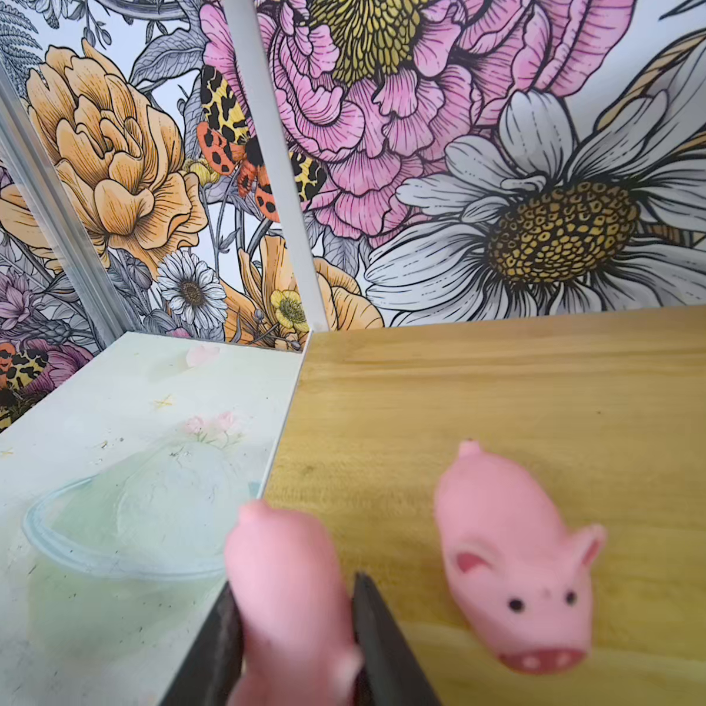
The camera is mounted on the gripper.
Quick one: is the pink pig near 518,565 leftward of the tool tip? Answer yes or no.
no

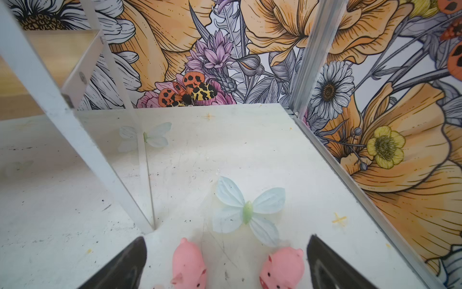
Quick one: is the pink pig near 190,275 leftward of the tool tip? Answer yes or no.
yes

